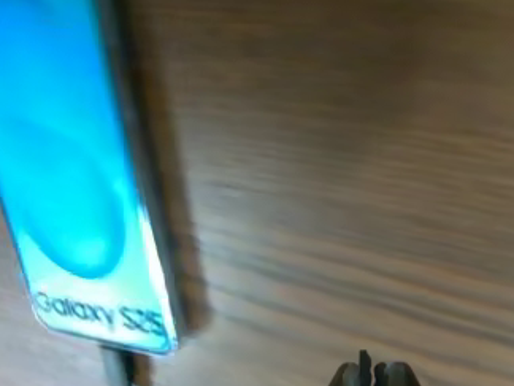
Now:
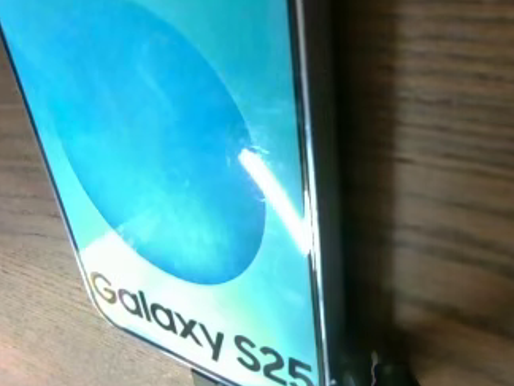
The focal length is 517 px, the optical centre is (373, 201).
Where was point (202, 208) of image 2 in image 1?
[70, 225]
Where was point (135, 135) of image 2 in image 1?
[37, 186]
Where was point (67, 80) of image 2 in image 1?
[1, 156]
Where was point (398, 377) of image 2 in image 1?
on the gripper
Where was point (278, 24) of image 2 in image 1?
[104, 139]
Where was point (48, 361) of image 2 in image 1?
out of view
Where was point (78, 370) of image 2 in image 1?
out of view
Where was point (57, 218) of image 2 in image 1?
out of view
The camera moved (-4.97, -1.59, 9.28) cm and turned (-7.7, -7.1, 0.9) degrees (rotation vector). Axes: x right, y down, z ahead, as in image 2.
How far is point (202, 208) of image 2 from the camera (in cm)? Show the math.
In image 1: (70, 225)
Lens distortion: small
With the camera's turn undone = (70, 225) rotated by (7.7, 7.1, -0.9) degrees = (150, 160)
Shift in x = 150 − 202 = -52 px
Pixels from centre = 150 − 373 = -223 px
Depth = (focal length × move right − pixels from centre × move ahead) ÷ shift = (517 × (-4.97) − (-223) × 9.28) ÷ (-52) = (-2569.49 − (-2069.44)) ÷ (-52) = -500.05 ÷ (-52) = 9.6 cm
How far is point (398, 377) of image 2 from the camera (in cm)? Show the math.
In image 1: it moves with the camera, so can't triangulate
Estimated depth ≈ 8.3 cm
